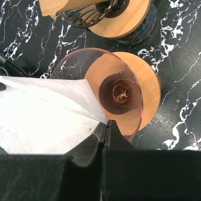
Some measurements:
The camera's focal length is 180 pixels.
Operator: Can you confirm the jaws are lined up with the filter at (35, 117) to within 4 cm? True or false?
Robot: False.
